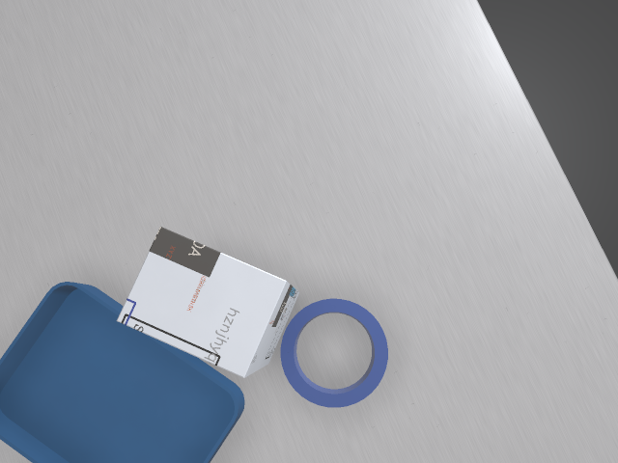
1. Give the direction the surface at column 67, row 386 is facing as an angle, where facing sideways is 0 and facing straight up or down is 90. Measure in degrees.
90 deg.
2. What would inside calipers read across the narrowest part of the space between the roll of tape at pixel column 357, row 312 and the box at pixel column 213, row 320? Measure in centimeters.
0.5 cm.
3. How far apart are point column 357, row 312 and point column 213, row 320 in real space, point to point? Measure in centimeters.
18.1 cm.
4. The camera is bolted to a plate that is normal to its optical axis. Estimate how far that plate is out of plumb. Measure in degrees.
82 deg.
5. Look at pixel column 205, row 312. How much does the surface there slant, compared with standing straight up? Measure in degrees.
90 deg.
